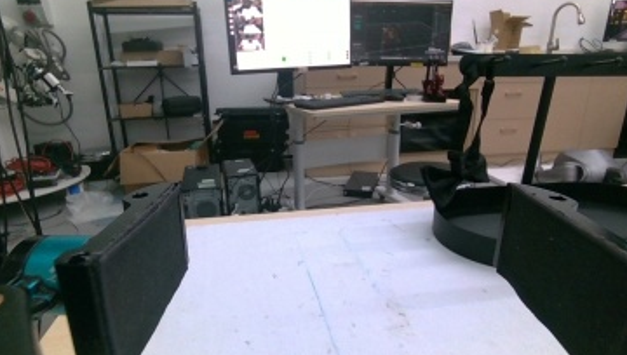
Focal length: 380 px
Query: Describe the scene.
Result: Two black gripper jaws reach over a white work surface with a few faint blue lines on it. A round black tray sits on the right, with black fabric or strap hanging above it. Behind are monitors on a desk, a black shelf unit, boxes and a counter with a faucet.
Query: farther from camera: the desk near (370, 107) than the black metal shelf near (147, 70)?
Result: No
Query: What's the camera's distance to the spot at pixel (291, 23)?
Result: Approx. 5.5 feet
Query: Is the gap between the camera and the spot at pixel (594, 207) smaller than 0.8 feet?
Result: No
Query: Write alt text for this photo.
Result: A gripper's view over a white tabletop in a cluttered room with monitors and shelves.
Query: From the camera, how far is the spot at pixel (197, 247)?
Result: Approx. 1.3 feet
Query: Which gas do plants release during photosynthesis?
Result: Oxygen
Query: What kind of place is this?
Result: A cluttered lab or workshop
